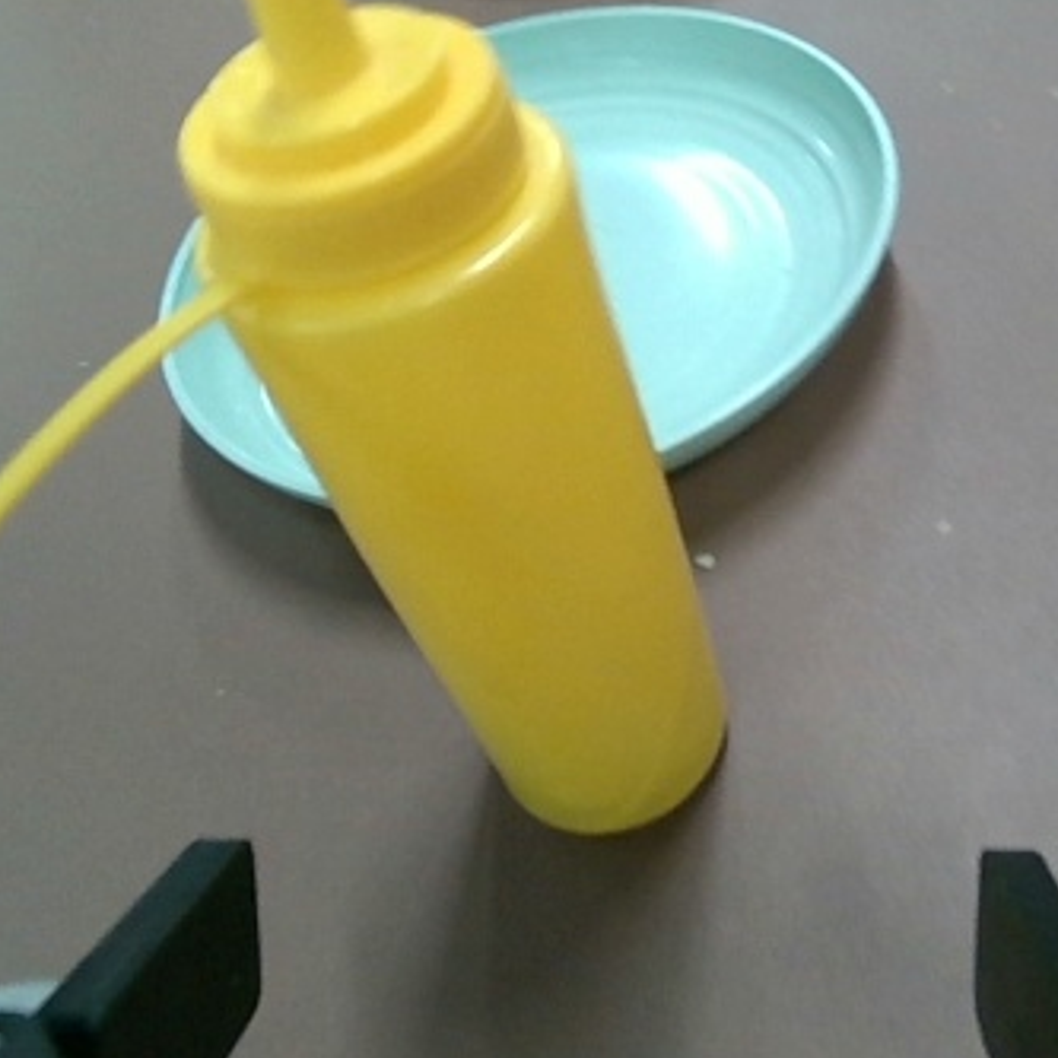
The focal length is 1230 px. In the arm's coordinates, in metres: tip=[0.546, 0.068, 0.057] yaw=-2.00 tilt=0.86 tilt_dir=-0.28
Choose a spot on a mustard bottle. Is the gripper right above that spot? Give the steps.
Mustard bottle: pixel (395, 255)
Spot straight below the gripper: (711, 1015)
Gap right in the picture ≈ -0.009 m
Gap up in the picture ≈ 0.039 m
Picture right, in the arm's axes = (cos(yaw), sin(yaw)) = (cos(-2.00), sin(-2.00)) = (-0.416, -0.909)
Picture up, in the arm's axes = (-sin(yaw), cos(yaw)) = (0.909, -0.416)
Move = gap right × picture right + gap up × picture up = -0.009 × (-0.416, -0.909) + 0.039 × (0.909, -0.416) = (0.039, -0.008) m
Target = tip + move = (0.546, 0.068) + (0.039, -0.008) = (0.585, 0.060) m
Distance to move = √(0.039² + (-0.008)²) = 0.040 m
Lined up (within 0.02 m)? 0.040 ≥ 0.02, so no
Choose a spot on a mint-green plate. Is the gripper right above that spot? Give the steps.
Mint-green plate: pixel (741, 166)
Spot straight below the gripper: (711, 1015)
Gap right in the picture ≈ 0.014 m
Gap up in the picture ≈ 0.230 m
Picture right, in the arm's axes = (cos(yaw), sin(yaw)) = (cos(-2.00), sin(-2.00)) = (-0.416, -0.909)
Picture up, in the arm's axes = (-sin(yaw), cos(yaw)) = (0.909, -0.416)
Move = gap right × picture right + gap up × picture up = 0.014 × (-0.416, -0.909) + 0.230 × (0.909, -0.416) = (0.203, -0.108) m
Target = tip + move = (0.546, 0.068) + (0.203, -0.108) = (0.749, -0.040) m
Distance to move = √(0.203² + (-0.108)²) = 0.230 m
Lined up (within 0.02 m)? 0.230 ≥ 0.02, so no
